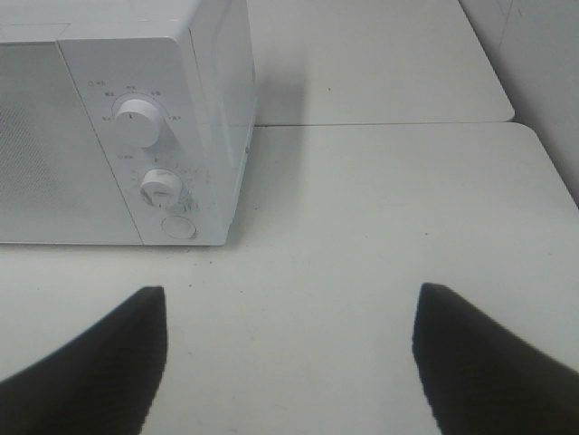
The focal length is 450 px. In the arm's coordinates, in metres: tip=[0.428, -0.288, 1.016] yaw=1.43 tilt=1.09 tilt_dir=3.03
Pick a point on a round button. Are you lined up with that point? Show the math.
Round button: at (139, 121)
Spot straight below the gripper: below the picture
Error right in the picture: about -0.122 m
Error up in the picture: about 0.234 m
Picture right, in the arm's axes = (cos(yaw), sin(yaw)) = (cos(1.43), sin(1.43)) = (0.140, 0.990)
Picture up, in the arm's axes = (-sin(yaw), cos(yaw)) = (-0.990, 0.140)
Move = error right * picture right + error up * picture up = -0.122 * (0.140, 0.990) + 0.234 * (-0.990, 0.140) = (-0.249, -0.088) m
Target = tip + move = (0.428, -0.288) + (-0.249, -0.088) = (0.179, -0.376) m
Length of the move = sqrt((-0.249)^2 + (-0.088)^2) = 0.264 m
Lined up (within 0.02 m)? 0.264 >= 0.02, so no
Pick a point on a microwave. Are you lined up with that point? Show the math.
Microwave: at (128, 95)
Spot straight below the gripper: below the picture
Error right in the picture: about -0.132 m
Error up in the picture: about 0.252 m
Picture right, in the arm's axes = (cos(yaw), sin(yaw)) = (cos(1.43), sin(1.43)) = (0.140, 0.990)
Picture up, in the arm's axes = (-sin(yaw), cos(yaw)) = (-0.990, 0.140)
Move = error right * picture right + error up * picture up = -0.132 * (0.140, 0.990) + 0.252 * (-0.990, 0.140) = (-0.268, -0.095) m
Target = tip + move = (0.428, -0.288) + (-0.268, -0.095) = (0.160, -0.383) m
Length of the move = sqrt((-0.268)^2 + (-0.095)^2) = 0.284 m
Lined up (within 0.02 m)? 0.284 >= 0.02, so no
